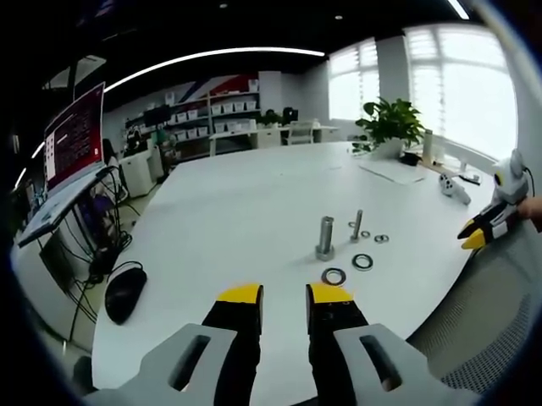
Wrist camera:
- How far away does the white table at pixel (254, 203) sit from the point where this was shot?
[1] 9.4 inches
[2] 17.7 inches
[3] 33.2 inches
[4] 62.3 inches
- [2] 17.7 inches
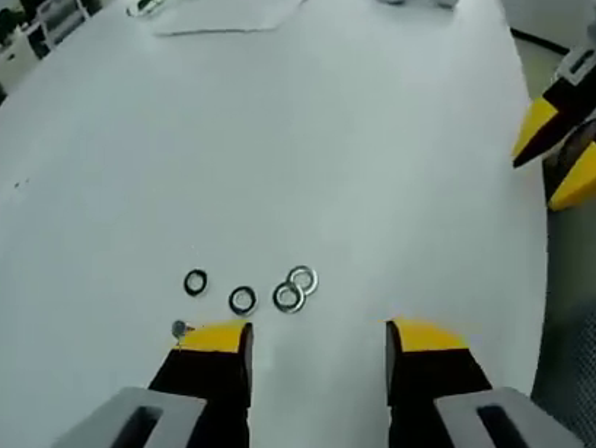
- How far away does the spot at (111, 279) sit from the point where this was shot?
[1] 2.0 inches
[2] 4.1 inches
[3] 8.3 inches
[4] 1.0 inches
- [3] 8.3 inches
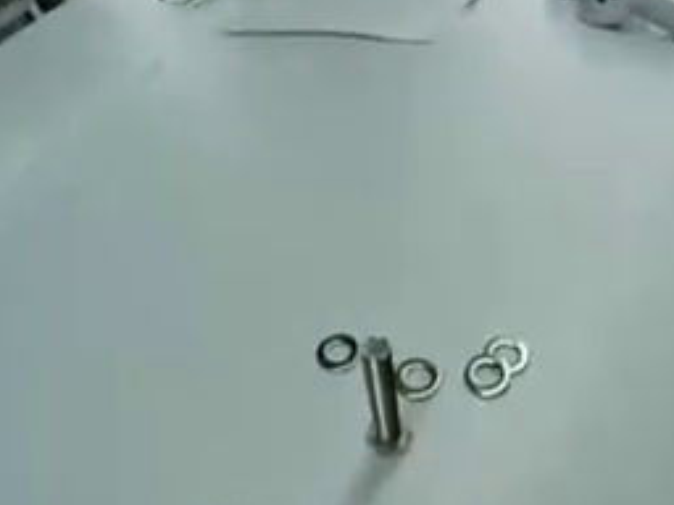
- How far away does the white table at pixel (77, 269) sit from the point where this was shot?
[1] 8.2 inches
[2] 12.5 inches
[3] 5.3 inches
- [2] 12.5 inches
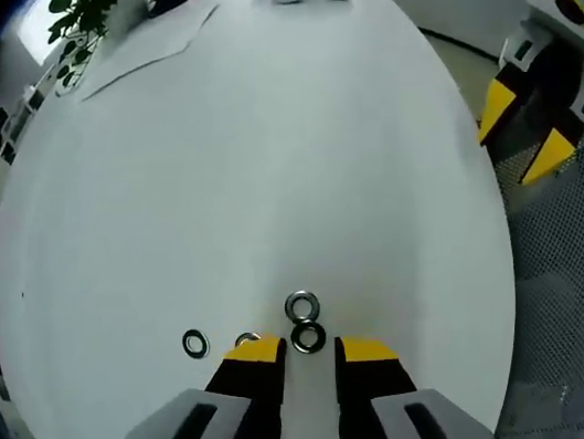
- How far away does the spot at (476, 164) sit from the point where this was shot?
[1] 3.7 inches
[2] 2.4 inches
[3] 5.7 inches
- [3] 5.7 inches
